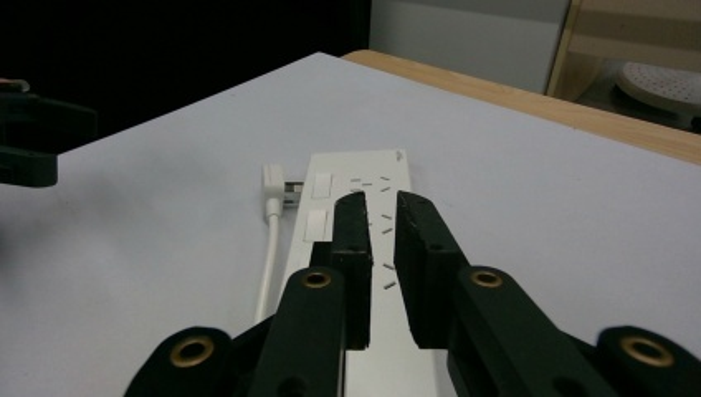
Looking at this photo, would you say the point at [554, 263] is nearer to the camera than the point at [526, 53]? Yes.
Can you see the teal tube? No.
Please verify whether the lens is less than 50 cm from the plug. Yes.
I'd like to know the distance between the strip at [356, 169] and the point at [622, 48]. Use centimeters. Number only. 132.5
